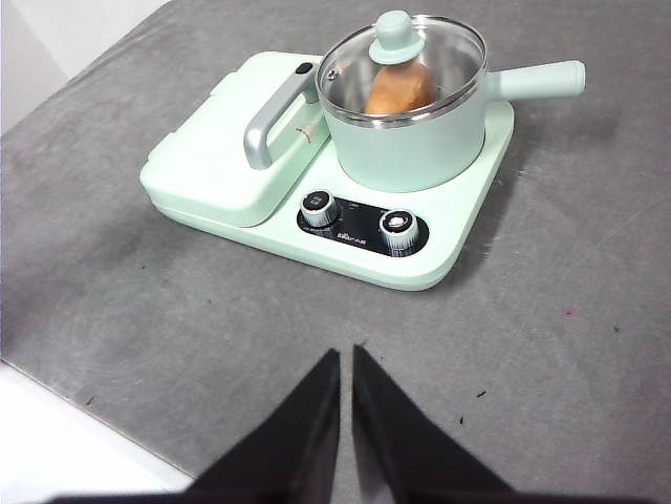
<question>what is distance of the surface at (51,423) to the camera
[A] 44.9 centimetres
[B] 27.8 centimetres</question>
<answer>A</answer>
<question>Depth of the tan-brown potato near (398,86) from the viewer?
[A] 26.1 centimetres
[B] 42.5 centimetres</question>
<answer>B</answer>
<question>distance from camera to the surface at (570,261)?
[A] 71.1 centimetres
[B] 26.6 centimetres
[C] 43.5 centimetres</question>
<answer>C</answer>
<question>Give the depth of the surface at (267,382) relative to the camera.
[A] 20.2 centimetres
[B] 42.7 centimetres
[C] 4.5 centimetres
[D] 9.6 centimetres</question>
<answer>B</answer>
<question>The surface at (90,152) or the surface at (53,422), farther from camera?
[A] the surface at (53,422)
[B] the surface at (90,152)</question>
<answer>B</answer>
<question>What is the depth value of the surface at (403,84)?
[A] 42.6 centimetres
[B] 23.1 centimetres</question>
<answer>A</answer>
